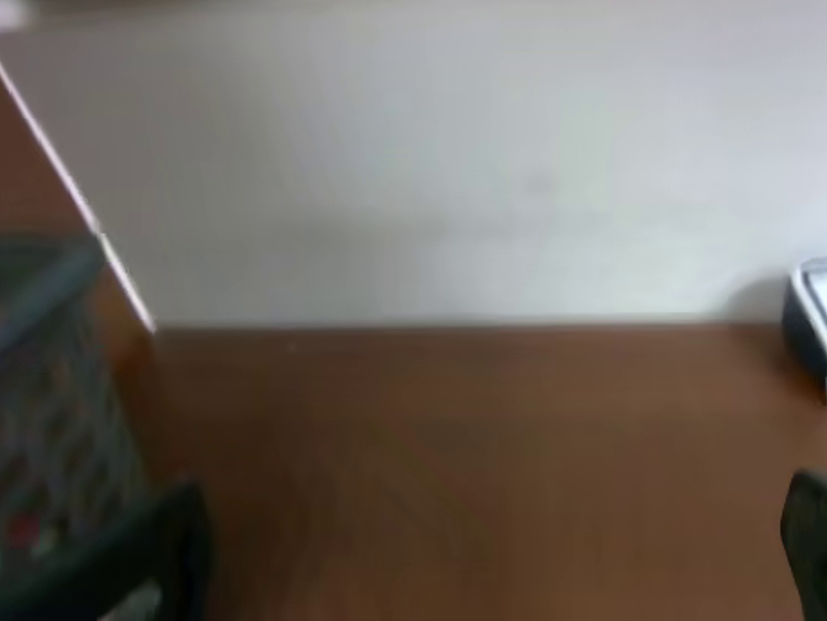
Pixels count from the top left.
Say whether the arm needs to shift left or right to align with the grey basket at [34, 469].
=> Looks like left.
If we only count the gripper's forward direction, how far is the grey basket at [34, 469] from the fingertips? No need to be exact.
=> About 14cm, forward only.
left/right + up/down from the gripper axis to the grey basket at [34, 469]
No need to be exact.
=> It's 22cm left and 12cm down in the gripper's frame.
